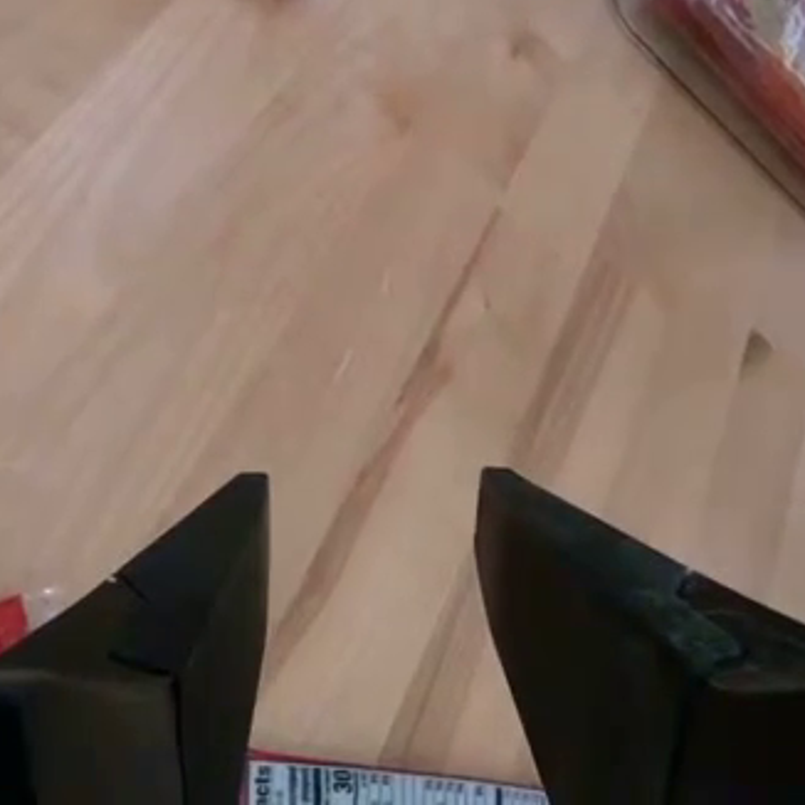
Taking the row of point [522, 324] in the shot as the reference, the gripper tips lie below it.
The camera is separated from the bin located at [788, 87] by 0.374 meters.
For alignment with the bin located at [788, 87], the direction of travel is right.
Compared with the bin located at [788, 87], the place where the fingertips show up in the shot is lower.
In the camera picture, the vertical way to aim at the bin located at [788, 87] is up.
